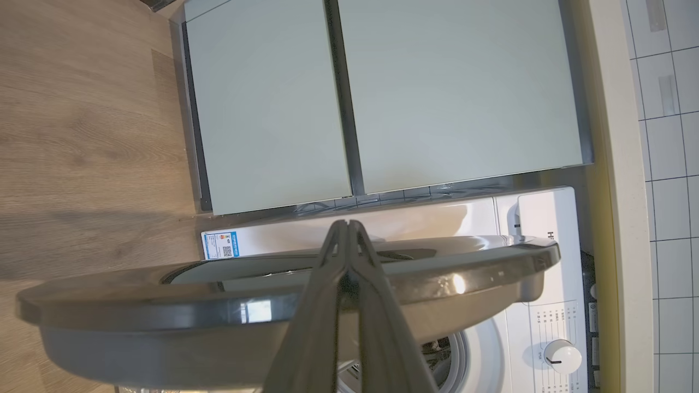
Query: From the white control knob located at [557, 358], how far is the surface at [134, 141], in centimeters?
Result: Around 92.9 centimeters.
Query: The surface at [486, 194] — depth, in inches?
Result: Around 17.8 inches.
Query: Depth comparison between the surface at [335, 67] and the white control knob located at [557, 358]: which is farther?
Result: The surface at [335, 67].
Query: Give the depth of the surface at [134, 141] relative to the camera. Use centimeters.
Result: Around 60.5 centimeters.
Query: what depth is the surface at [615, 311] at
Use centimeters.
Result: Around 37.7 centimeters.
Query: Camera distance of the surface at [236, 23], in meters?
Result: Around 0.586 meters.
